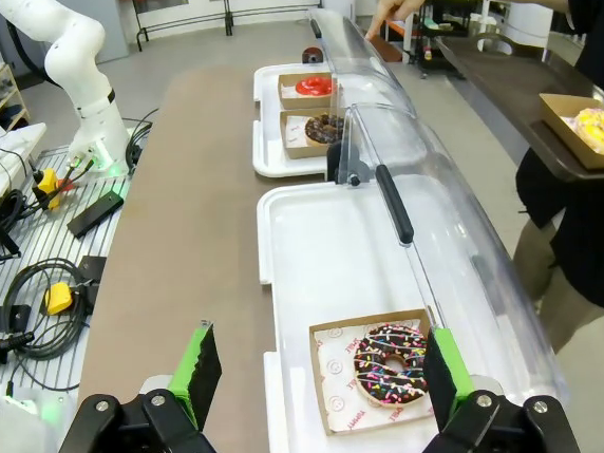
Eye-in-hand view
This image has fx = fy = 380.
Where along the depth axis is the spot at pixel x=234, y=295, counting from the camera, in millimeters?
It's roughly 505 mm from the lens.
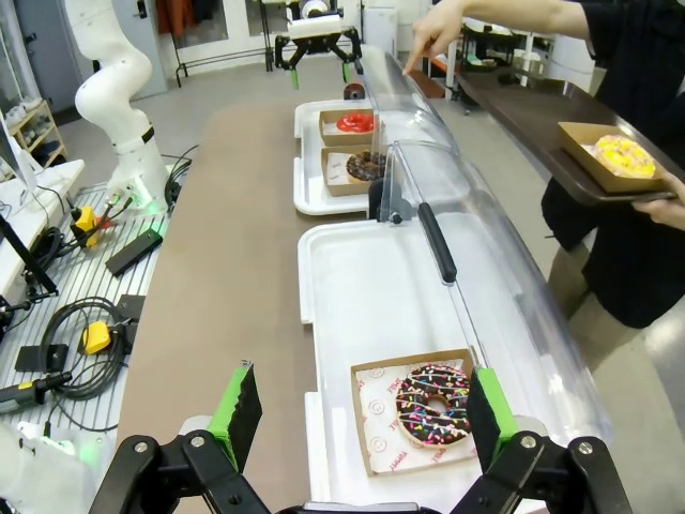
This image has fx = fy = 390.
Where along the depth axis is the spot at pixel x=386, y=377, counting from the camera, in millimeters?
It's roughly 440 mm from the lens.
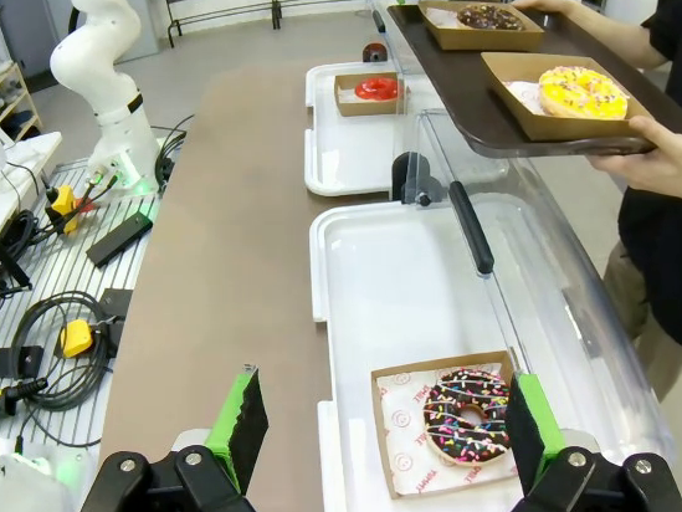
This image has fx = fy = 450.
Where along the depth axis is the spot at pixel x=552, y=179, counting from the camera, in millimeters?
It's roughly 2015 mm from the lens.
